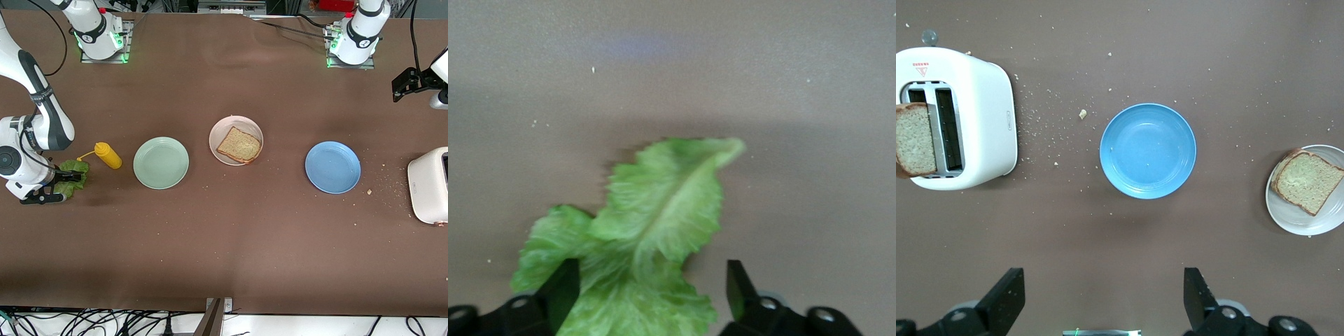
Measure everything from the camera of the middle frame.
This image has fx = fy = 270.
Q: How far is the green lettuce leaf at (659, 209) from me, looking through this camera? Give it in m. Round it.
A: Estimated at 0.15 m.
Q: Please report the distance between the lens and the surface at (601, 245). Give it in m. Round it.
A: 0.15 m or so.
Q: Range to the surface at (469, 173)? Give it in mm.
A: Close to 139 mm.
